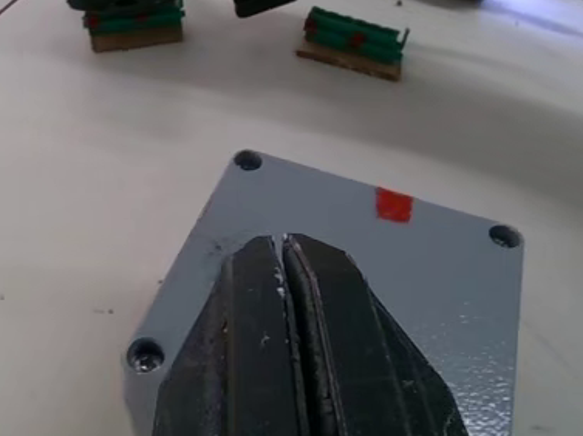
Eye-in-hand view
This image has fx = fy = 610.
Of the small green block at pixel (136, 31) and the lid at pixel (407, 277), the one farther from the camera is the small green block.
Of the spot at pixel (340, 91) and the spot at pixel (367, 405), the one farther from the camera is the spot at pixel (340, 91).
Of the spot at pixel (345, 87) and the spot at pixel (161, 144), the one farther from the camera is the spot at pixel (345, 87).
